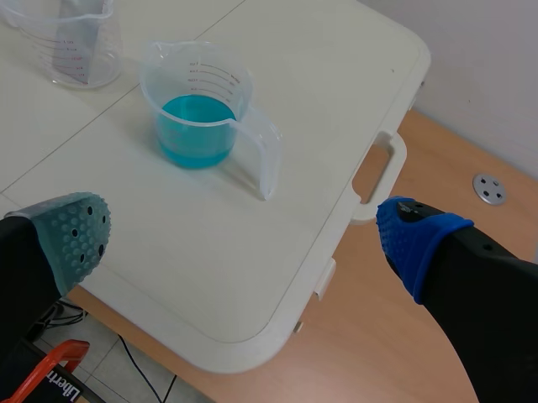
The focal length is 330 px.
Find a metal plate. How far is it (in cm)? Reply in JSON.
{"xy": [490, 191], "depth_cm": 72.9}
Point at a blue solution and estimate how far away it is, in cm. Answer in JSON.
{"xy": [191, 146], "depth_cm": 29.1}
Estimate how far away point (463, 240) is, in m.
0.080
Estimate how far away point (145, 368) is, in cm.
102.8
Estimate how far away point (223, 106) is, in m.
0.338
